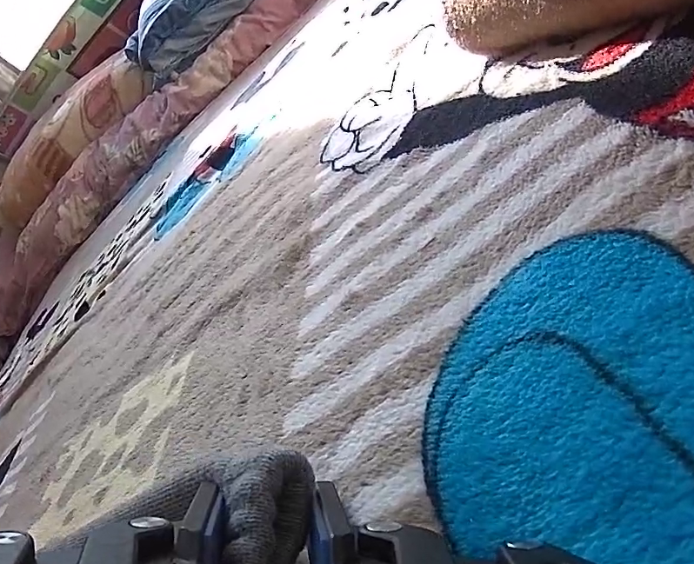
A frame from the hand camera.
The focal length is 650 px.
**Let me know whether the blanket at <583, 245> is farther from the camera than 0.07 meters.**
yes

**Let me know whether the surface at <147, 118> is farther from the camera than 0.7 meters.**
yes

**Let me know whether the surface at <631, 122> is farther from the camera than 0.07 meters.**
yes

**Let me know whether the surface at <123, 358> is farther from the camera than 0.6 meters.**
no

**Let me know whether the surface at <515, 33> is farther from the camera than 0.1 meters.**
yes

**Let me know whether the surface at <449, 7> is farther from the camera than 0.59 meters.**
no

